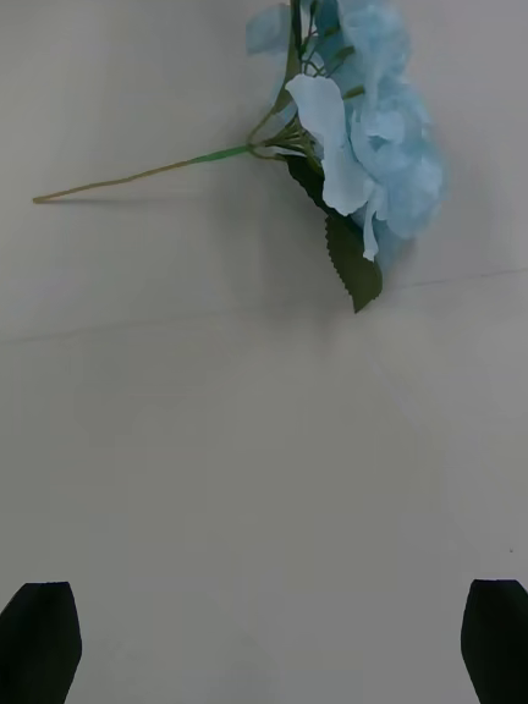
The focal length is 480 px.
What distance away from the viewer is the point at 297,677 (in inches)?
9.97

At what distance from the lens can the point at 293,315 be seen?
1.011 feet

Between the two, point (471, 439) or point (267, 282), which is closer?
point (471, 439)

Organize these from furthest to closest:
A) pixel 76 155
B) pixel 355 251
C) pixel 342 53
pixel 76 155
pixel 355 251
pixel 342 53

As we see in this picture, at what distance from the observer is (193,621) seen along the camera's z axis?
26.9 centimetres

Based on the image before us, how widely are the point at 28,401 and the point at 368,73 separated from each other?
0.282 meters

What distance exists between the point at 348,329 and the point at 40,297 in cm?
21.7

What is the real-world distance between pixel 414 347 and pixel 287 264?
9.7 centimetres

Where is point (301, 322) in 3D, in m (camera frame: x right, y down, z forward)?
(0.024, -0.019, 0.306)

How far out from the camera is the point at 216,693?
257 mm

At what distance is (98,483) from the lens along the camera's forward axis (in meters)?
0.298

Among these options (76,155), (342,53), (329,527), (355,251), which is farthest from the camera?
(76,155)

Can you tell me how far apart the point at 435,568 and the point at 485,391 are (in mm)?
103

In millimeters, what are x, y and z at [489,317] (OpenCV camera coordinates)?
(136, -21, 289)

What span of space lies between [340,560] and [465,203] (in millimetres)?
234

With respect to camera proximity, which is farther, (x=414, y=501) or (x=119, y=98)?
(x=119, y=98)

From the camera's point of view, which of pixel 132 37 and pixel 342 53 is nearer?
pixel 342 53

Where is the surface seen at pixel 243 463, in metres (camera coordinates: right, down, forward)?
(-0.012, 0.067, 0.288)

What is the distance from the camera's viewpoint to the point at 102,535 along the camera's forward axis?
289 mm

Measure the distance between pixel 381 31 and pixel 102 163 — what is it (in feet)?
0.737

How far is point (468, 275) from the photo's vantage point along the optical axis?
0.298 m

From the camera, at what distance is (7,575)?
291mm

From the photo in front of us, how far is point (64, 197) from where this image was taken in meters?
0.361
